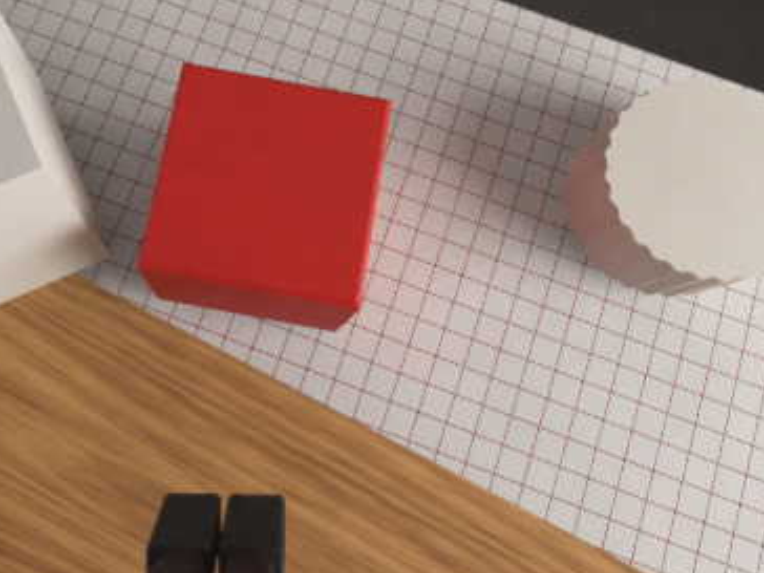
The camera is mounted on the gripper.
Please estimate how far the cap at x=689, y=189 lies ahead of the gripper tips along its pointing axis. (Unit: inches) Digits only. 3.6
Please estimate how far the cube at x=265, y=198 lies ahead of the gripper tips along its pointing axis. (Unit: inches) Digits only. 2.4
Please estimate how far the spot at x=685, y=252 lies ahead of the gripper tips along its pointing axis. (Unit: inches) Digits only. 3.4
